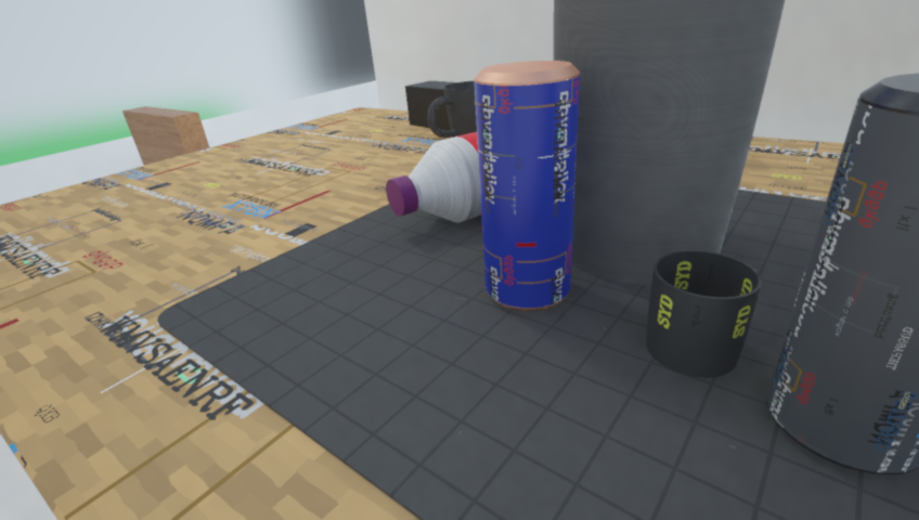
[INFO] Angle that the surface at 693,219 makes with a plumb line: 3°
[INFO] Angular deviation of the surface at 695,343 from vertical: 2°
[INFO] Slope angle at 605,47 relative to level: 89°
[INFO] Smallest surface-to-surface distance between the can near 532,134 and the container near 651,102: 1.3cm
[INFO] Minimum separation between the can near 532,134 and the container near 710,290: 5.0cm
